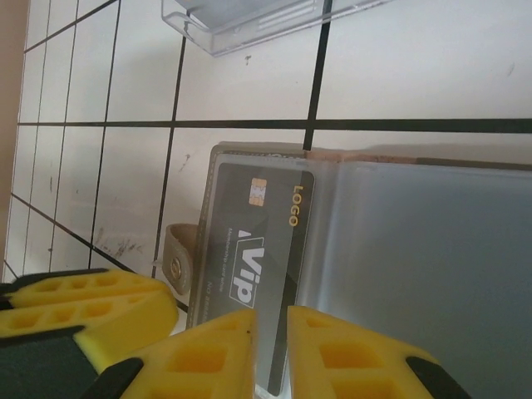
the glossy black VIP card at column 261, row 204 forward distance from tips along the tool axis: 2.0 in
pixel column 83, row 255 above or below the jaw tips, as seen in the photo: above
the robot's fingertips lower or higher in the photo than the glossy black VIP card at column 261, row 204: lower
